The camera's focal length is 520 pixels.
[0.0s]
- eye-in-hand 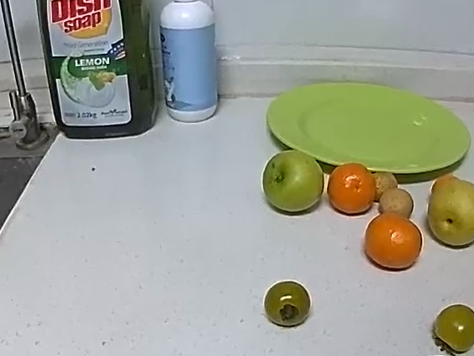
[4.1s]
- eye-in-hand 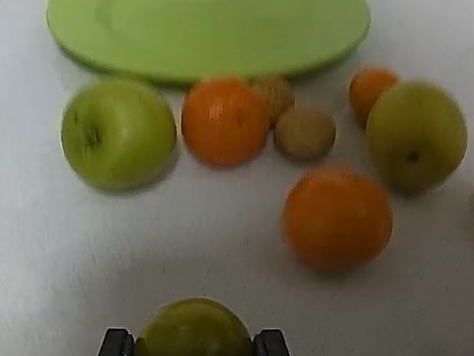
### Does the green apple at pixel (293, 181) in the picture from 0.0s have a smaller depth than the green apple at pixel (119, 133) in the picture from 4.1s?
No

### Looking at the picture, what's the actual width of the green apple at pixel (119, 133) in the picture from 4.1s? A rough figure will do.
2 inches

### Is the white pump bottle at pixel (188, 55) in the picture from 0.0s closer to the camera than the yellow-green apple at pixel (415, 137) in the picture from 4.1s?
No

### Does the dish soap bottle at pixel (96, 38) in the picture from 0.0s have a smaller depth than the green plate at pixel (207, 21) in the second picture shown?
No

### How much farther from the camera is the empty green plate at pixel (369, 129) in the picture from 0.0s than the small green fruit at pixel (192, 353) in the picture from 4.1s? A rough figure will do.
17 inches

